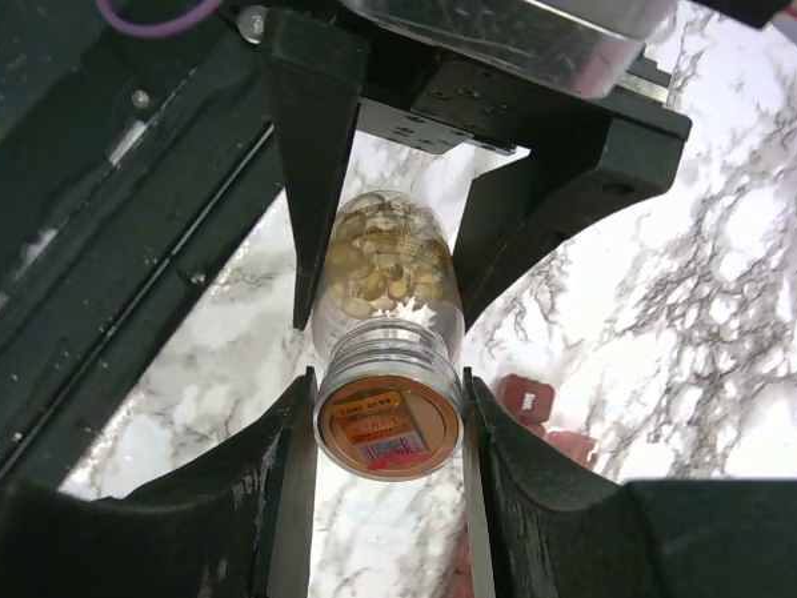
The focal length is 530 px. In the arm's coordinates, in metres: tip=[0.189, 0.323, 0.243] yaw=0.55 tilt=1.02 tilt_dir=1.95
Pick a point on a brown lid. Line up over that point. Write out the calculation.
Brown lid: at (388, 426)
Going straight down, the gripper lands at: (392, 391)
Error right in the picture: about -0.004 m
Error up in the picture: about -0.008 m
Picture right, in the arm's axes = (cos(yaw), sin(yaw)) = (cos(0.55), sin(0.55)) = (0.853, 0.523)
Picture up, in the arm's axes = (-sin(yaw), cos(yaw)) = (-0.523, 0.853)
Move = error right * picture right + error up * picture up = -0.004 * (0.853, 0.523) + (-0.008) * (-0.523, 0.853) = (0.001, -0.009) m
Target = tip + move = (0.189, 0.323) + (0.001, -0.009) = (0.190, 0.314) m
Distance to move = sqrt(0.001^2 + (-0.009)^2) = 0.009 m
Lined up before moving (within 0.02 m)? 0.009 < 0.02, so yes
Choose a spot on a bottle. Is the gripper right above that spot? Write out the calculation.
Bottle: at (388, 318)
Going straight down, the gripper lands at: (392, 391)
Error right in the picture: about -0.001 m
Error up in the picture: about 0.021 m
Picture right, in the arm's axes = (cos(yaw), sin(yaw)) = (cos(0.55), sin(0.55)) = (0.853, 0.523)
Picture up, in the arm's axes = (-sin(yaw), cos(yaw)) = (-0.523, 0.853)
Move = error right * picture right + error up * picture up = -0.001 * (0.853, 0.523) + 0.021 * (-0.523, 0.853) = (-0.012, 0.017) m
Target = tip + move = (0.189, 0.323) + (-0.012, 0.017) = (0.177, 0.340) m
Distance to move = sqrt((-0.012)^2 + 0.017^2) = 0.021 m
Lined up (within 0.02 m)? 0.021 >= 0.02, so no
